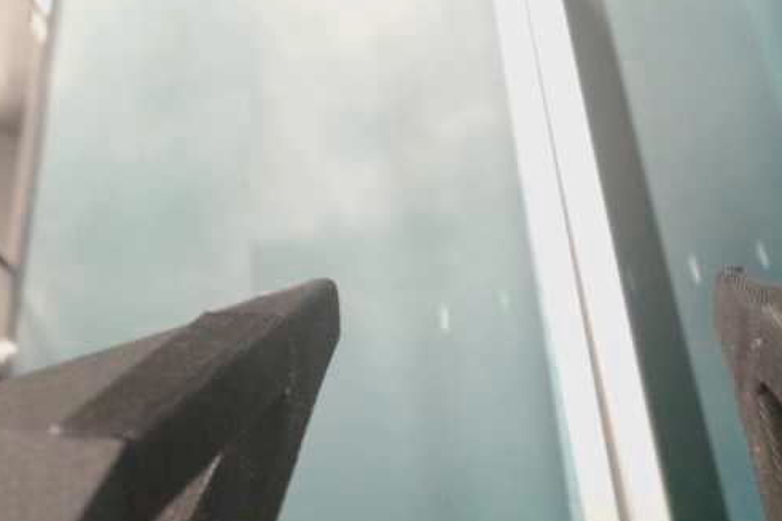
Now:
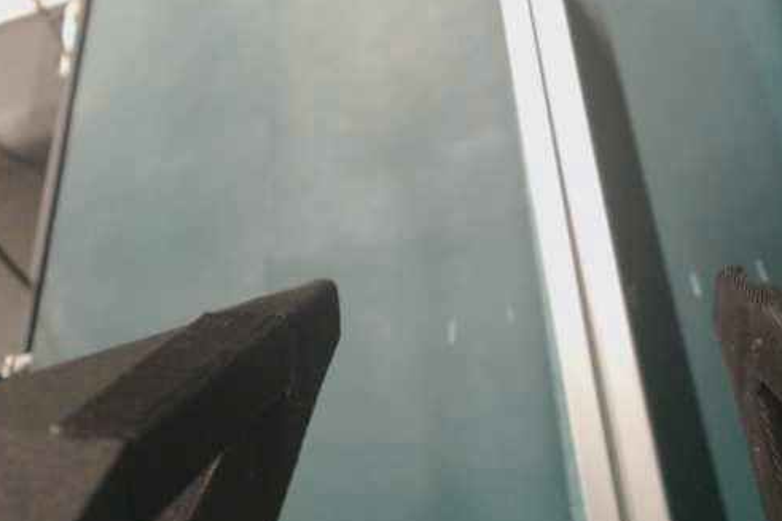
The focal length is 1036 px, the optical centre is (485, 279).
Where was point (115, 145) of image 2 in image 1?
[93, 122]
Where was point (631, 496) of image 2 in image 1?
[631, 498]
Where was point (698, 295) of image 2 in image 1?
[698, 282]
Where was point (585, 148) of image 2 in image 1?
[581, 130]
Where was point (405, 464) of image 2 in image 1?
[398, 457]
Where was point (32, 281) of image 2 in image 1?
[11, 265]
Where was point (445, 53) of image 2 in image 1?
[433, 23]
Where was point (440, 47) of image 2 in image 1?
[428, 16]
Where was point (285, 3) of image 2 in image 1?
out of view
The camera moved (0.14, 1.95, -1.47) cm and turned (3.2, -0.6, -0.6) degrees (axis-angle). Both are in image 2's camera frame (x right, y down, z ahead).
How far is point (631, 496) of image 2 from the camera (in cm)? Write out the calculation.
Match in image 1: (631, 498)
Lens distortion: small
Without the rotation = (631, 498) rotated by (-3.2, 0.6, 0.6) degrees = (642, 561)
Parallax in y = 561 - 496 = 65 px
Pixels from centre = 561 - 279 = 282 px
Depth = (focal length × move down - pixels from centre × move ahead) / parallax = (1036 × 1.95 - 282 × (-1.47)) / 65 = (2020.2 - (-414.54)) / 65 = 2434.74 / 65 = 37.5 cm
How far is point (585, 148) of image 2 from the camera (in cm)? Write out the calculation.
Match in image 1: (581, 130)
Lens distortion: small
Without the rotation = (581, 130) rotated by (-3.2, 0.6, 0.6) degrees = (593, 190)
Parallax in y = 190 - 148 = 42 px
Pixels from centre = 190 - 279 = -89 px
Depth = (focal length × move down - pixels from centre × move ahead) / parallax = (1036 × 1.95 - (-89) × (-1.47)) / 42 = (2020.2 - 130.83) / 42 = 1889.37 / 42 = 45.0 cm
